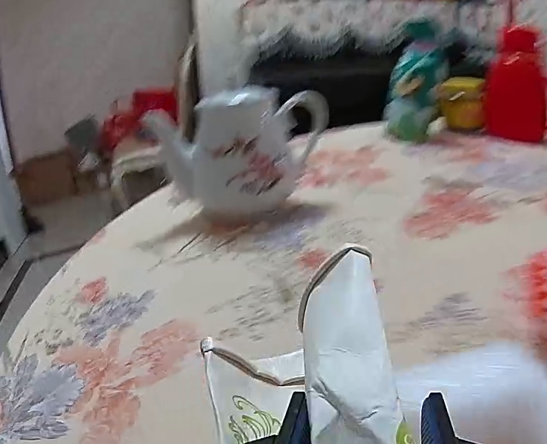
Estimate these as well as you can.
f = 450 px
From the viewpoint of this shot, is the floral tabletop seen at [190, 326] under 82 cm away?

yes

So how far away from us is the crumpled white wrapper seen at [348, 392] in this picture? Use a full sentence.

The depth at the crumpled white wrapper seen at [348, 392] is 11 cm.

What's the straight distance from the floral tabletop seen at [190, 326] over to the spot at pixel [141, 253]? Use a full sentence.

distance from the floral tabletop seen at [190, 326] to the spot at pixel [141, 253] is roughly 17 cm

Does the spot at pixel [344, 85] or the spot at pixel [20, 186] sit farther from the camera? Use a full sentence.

In terms of distance to the camera, between the spot at pixel [344, 85] and the spot at pixel [20, 186] the larger belongs to the spot at pixel [20, 186].

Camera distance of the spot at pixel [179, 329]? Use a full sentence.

From the lens, the spot at pixel [179, 329] is about 35 cm away.

